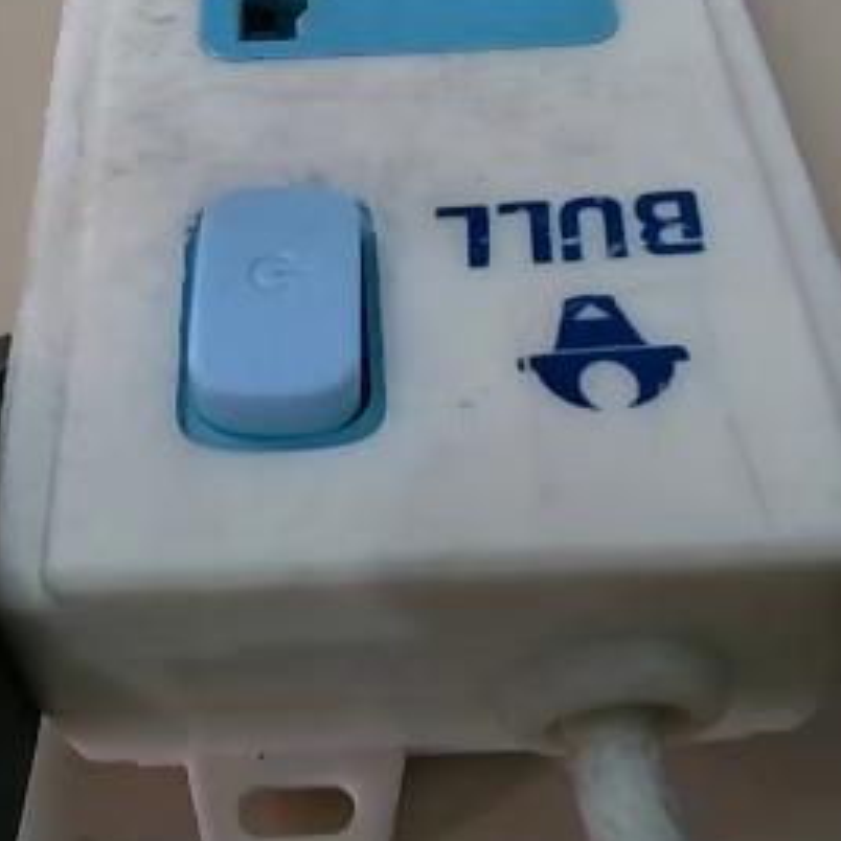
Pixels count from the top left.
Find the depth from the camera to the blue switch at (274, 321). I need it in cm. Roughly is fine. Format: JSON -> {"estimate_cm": 8}
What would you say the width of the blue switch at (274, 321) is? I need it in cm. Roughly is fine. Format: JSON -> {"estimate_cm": 1}
